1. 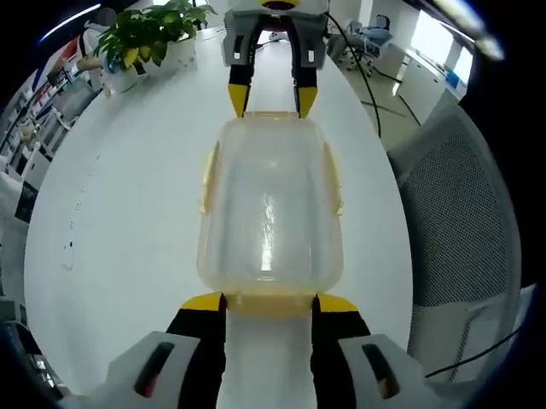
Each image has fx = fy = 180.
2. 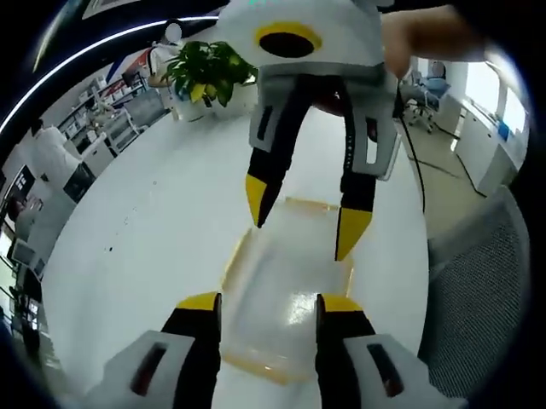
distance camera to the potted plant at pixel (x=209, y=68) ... 400 mm
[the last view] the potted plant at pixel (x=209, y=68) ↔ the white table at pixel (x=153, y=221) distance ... 467 mm
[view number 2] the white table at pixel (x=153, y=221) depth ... 319 mm
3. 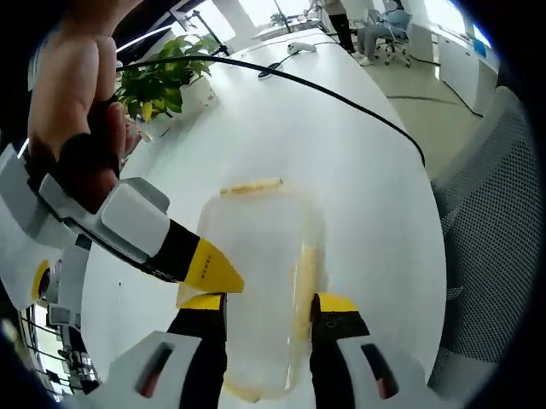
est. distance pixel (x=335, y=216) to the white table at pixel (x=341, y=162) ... 79 mm
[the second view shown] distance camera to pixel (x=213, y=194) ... 338 mm
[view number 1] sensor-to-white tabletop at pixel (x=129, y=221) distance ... 208 mm
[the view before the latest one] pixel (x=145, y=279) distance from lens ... 240 mm
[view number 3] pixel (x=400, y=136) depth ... 201 mm
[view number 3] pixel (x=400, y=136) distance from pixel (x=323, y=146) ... 125 mm
